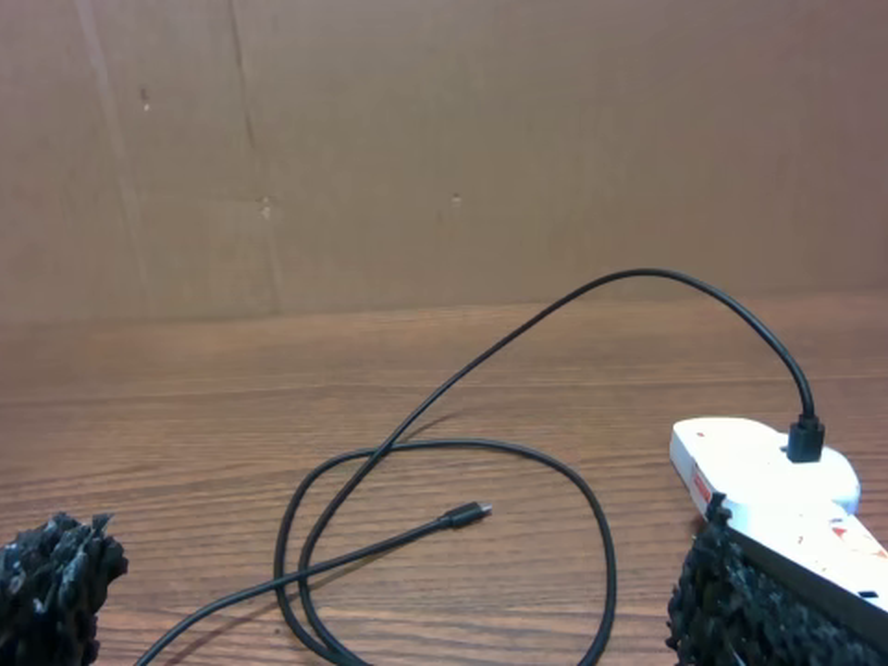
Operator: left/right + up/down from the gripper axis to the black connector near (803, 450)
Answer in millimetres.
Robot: Right: 194mm / down: 100mm.
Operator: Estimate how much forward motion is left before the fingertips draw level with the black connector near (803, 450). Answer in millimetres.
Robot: 166mm.
